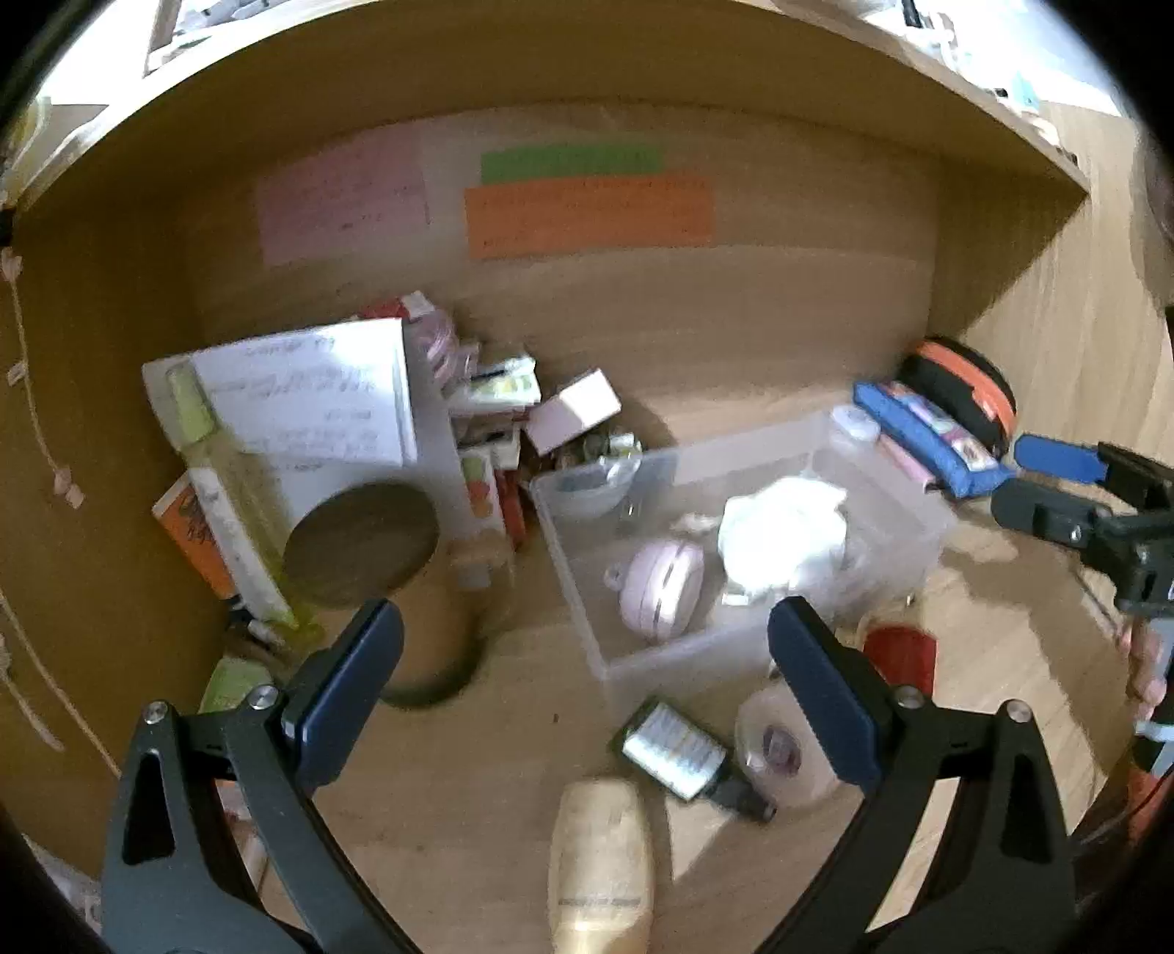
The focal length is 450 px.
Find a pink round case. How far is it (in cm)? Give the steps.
Location: (661, 591)
Edges: (641, 635), (678, 539)
Apparent span = sqrt((678 - 641)^2 + (635 - 539)^2) = 103 px
Physical span ≈ 6.1 cm
Distance from the camera = focal length * physical span / apparent span = 450 * 6.1 / 103 = 26.7 cm
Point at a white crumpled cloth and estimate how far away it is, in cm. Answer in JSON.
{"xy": [782, 533], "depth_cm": 27.9}
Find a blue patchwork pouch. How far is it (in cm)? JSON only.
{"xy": [932, 434], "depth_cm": 34.6}
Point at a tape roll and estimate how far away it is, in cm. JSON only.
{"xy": [782, 745], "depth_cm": 17.0}
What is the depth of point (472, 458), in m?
0.283
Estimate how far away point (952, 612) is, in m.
0.251
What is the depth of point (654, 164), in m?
0.299
